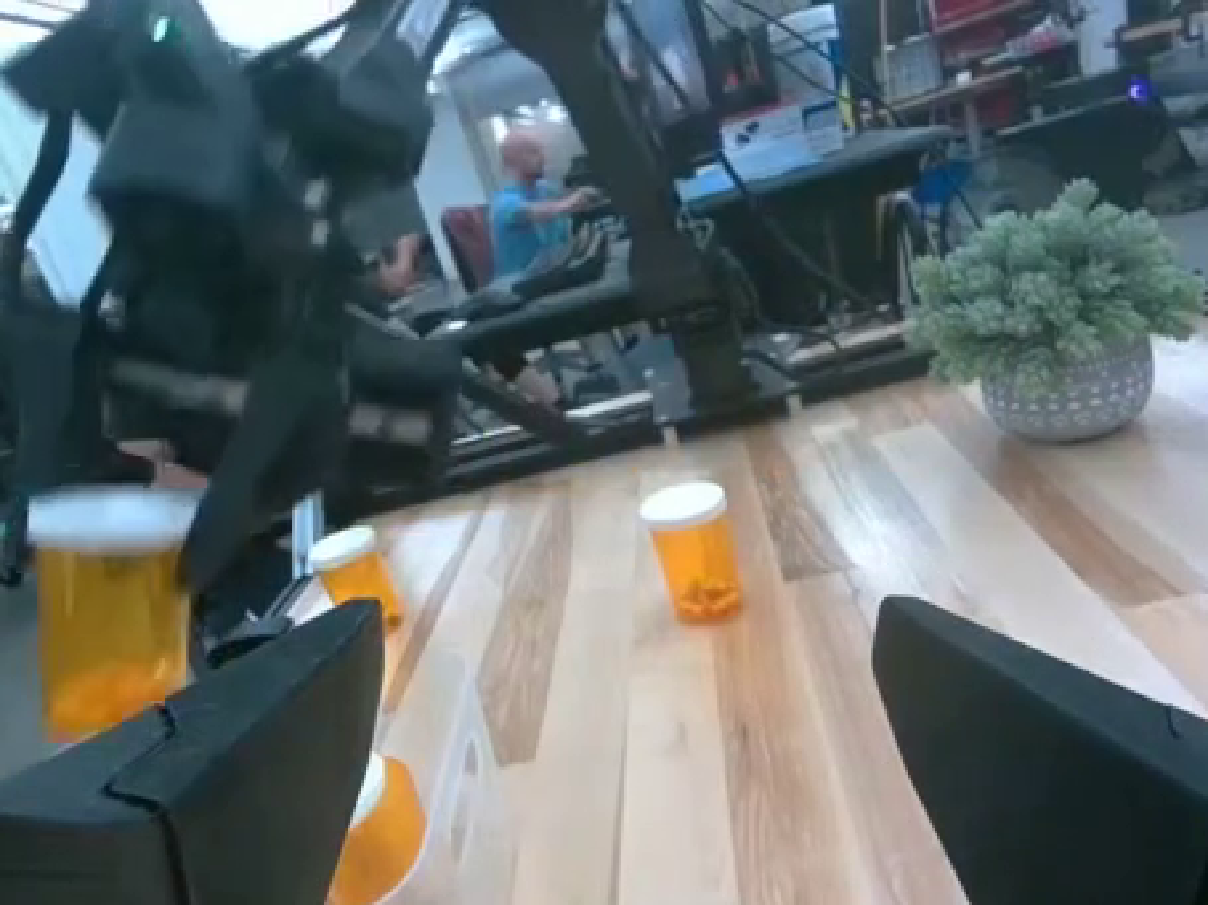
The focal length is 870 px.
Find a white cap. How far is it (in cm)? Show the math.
Position in the image: (680, 505)
Endpoints: (640, 514), (726, 497)
Size in pixels = √((726 - 640)² + (514 - 497)²) = 88 px
True size ≈ 4.5 cm
Distance from the camera = focal length · true size / size in pixels = 870 · 4.5 / 88 = 44.5 cm
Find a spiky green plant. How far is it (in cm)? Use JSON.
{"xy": [1063, 282], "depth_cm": 45.2}
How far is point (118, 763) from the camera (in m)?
0.064
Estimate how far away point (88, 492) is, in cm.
26.7
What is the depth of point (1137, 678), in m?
0.331
